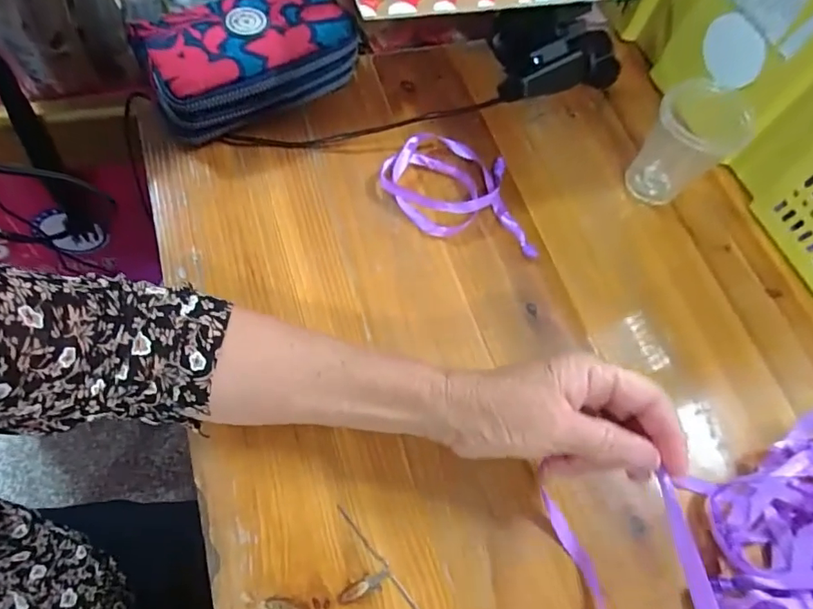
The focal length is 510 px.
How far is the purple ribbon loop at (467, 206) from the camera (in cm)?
42.1
